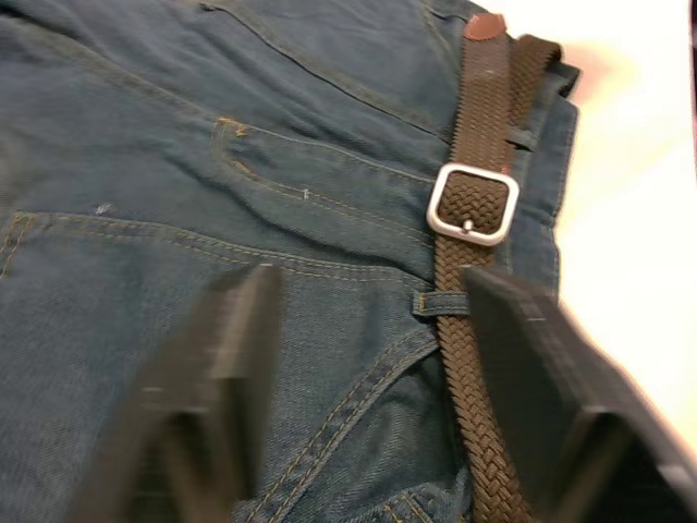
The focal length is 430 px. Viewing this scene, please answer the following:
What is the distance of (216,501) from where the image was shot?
0.207 feet

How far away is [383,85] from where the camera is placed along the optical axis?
11.68 inches

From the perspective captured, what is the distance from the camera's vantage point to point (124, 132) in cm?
25.3

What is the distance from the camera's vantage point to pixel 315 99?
0.280 meters

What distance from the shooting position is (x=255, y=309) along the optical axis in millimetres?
73

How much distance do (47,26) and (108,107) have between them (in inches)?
3.91

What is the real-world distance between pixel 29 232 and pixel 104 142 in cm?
7.0

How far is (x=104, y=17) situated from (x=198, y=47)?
0.079 meters

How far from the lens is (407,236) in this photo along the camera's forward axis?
8.66 inches

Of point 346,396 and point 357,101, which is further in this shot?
point 357,101

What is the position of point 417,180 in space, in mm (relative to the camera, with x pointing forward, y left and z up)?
(242, -39, 45)

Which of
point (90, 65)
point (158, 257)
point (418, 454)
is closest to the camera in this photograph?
point (418, 454)

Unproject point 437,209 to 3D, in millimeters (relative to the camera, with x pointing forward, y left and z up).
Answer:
(217, -45, 26)

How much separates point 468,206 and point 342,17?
222 millimetres

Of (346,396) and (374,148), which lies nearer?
(346,396)

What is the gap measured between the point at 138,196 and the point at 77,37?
6.25 inches

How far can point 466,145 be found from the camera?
9.59 inches

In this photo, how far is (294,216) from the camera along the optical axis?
0.720 ft

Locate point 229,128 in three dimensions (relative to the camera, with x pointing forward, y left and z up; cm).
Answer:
(25.5, 7.1, 7.9)

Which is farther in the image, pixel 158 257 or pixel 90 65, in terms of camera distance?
pixel 90 65

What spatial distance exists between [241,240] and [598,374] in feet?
0.585

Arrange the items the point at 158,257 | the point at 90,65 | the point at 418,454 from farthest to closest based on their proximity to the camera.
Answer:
the point at 90,65, the point at 158,257, the point at 418,454

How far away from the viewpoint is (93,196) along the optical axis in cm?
22.8
